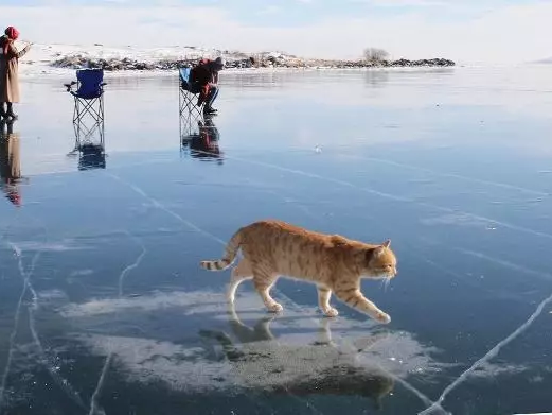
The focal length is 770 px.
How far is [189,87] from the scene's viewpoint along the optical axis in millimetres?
14936

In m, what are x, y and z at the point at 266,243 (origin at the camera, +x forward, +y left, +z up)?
(4.17, 0.05, -0.20)

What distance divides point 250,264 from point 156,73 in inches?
1466

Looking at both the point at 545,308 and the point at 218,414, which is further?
the point at 545,308

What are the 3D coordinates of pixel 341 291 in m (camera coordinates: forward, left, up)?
(3.97, -0.34, -0.43)

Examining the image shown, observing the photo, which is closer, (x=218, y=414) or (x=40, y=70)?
(x=218, y=414)

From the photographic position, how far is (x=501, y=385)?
3250mm

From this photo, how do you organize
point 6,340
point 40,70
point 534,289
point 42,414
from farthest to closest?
point 40,70, point 534,289, point 6,340, point 42,414

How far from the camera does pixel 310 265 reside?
4.04 m

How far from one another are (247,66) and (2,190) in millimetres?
44471

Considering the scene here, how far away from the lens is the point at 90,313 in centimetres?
409

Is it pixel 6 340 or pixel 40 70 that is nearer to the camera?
pixel 6 340

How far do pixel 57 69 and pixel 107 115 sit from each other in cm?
2691

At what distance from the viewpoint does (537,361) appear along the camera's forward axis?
350cm

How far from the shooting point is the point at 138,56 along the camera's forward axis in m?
54.9

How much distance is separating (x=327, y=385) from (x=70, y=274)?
7.21 ft

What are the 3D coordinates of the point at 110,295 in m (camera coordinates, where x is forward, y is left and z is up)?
(4.38, 0.95, -0.51)

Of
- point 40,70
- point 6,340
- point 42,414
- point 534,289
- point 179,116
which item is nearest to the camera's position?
point 42,414

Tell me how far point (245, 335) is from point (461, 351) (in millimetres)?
1051

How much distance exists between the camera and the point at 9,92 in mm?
13379

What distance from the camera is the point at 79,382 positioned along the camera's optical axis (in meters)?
3.24

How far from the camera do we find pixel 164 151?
10.5 m

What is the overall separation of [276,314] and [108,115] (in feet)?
41.1
